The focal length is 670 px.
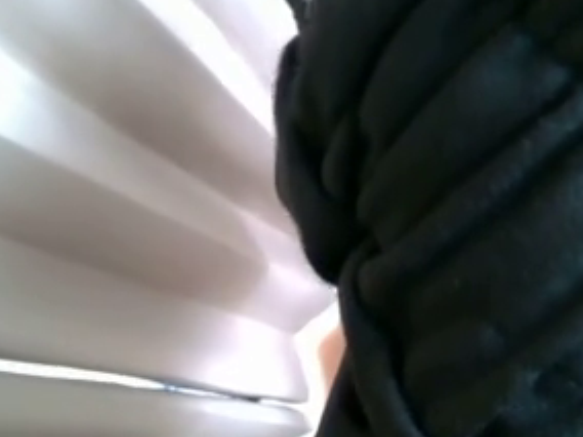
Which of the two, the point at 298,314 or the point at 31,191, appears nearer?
the point at 31,191

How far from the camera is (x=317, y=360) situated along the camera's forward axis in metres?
1.392

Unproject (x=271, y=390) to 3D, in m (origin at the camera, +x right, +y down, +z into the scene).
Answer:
(-0.033, 0.323, 1.259)

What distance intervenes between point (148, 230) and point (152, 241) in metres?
0.020

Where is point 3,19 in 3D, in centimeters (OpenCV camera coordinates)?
(-26.9, -18.9, 70.6)

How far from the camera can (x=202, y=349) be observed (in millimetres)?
1073

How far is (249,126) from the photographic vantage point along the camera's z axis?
40.27 inches

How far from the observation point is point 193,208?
998mm

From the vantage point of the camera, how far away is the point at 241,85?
99.7 centimetres

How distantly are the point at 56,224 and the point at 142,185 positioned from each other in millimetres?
123

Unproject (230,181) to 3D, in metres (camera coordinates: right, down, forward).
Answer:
(-0.088, -0.056, 1.079)

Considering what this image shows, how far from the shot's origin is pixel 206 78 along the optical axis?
3.016 ft

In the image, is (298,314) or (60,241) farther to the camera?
(298,314)

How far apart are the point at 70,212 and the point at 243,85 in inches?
12.57

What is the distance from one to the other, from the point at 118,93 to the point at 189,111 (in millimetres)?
116

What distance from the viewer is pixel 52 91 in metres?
0.771

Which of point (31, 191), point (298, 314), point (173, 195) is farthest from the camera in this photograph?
point (298, 314)

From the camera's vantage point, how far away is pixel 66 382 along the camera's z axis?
0.827m

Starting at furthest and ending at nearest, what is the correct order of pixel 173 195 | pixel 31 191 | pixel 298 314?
pixel 298 314 → pixel 173 195 → pixel 31 191

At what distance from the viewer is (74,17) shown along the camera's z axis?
0.756m

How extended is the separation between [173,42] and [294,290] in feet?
1.851

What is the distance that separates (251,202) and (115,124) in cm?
32.7
